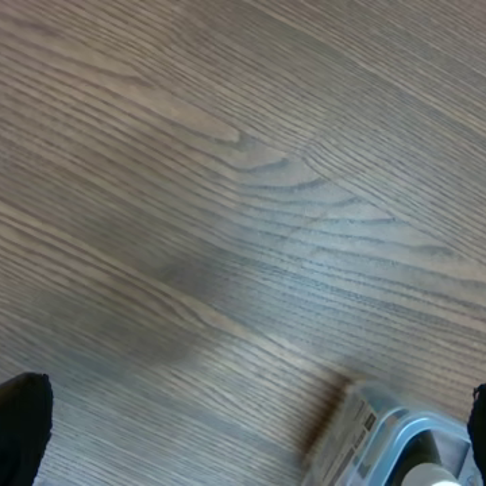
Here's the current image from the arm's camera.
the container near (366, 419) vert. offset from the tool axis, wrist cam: 16.5 centimeters down
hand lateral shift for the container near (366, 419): 7.3 centimeters to the right
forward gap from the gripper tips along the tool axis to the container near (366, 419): 14.4 centimeters
